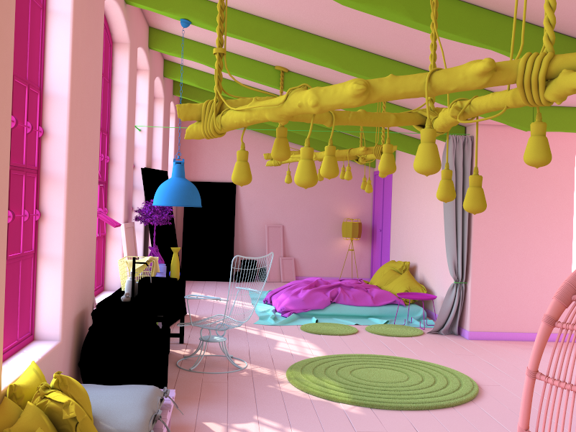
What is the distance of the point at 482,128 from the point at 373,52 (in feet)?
8.64

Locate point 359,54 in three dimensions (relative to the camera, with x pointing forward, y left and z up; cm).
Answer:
(685, -77, 174)

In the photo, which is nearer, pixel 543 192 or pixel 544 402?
pixel 544 402

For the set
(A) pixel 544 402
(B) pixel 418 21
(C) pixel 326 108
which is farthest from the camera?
(A) pixel 544 402

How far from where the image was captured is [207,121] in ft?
10.5

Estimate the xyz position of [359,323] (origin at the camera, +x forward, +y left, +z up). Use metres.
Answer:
(9.63, -1.07, -1.61)

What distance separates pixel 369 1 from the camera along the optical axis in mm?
4804

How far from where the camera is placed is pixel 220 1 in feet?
10.4

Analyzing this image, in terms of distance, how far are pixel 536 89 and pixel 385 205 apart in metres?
11.4

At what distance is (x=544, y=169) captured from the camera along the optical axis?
29.0 ft

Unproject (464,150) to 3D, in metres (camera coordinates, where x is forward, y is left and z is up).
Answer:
(8.80, -2.42, 0.90)

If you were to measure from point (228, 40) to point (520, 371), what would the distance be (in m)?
5.27

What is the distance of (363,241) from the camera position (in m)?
14.7

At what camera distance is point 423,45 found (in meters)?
6.15

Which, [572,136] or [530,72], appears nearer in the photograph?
[530,72]

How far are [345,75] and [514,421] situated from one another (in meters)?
4.59

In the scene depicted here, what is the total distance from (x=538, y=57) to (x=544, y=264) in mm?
7218

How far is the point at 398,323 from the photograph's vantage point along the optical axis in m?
9.81

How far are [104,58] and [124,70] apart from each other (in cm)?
37

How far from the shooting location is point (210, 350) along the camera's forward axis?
753 cm

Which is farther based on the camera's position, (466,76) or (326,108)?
(326,108)

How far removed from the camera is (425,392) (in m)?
6.00

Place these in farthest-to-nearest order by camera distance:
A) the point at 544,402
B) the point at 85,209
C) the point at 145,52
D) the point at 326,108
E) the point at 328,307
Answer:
the point at 328,307 → the point at 145,52 → the point at 544,402 → the point at 85,209 → the point at 326,108
